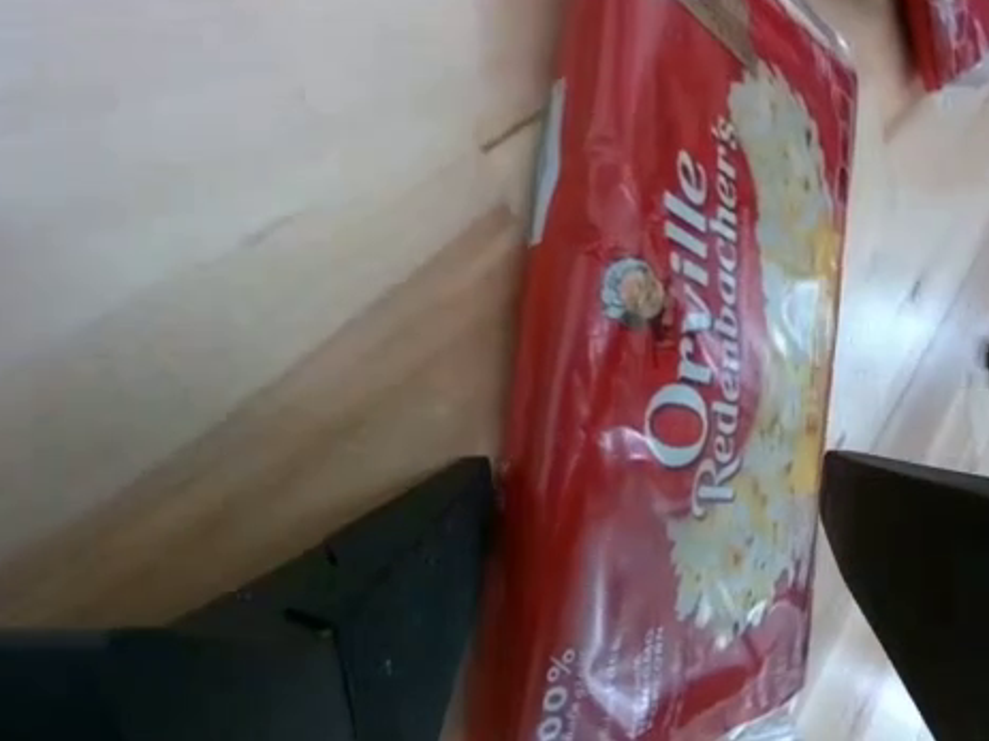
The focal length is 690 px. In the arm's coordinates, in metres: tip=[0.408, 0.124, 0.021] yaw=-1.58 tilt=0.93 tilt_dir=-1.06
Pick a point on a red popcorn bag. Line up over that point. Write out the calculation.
Red popcorn bag: at (676, 404)
Spot straight below the gripper: (641, 489)
Offset right in the image: about 0.008 m
Offset up in the image: about 0.013 m
Image right, in the arm's axes = (cos(yaw), sin(yaw)) = (cos(-1.58), sin(-1.58)) = (-0.009, -1.000)
Image up, in the arm's axes = (-sin(yaw), cos(yaw)) = (1.000, -0.009)
Move = offset right * image right + offset up * image up = 0.008 * (-0.009, -1.000) + 0.013 * (1.000, -0.009) = (0.013, -0.008) m
Target = tip + move = (0.408, 0.124) + (0.013, -0.008) = (0.421, 0.116) m
Length of the move = sqrt(0.013^2 + (-0.008)^2) = 0.015 m
Lined up already (within 0.02 m)? 0.015 < 0.02, so yes
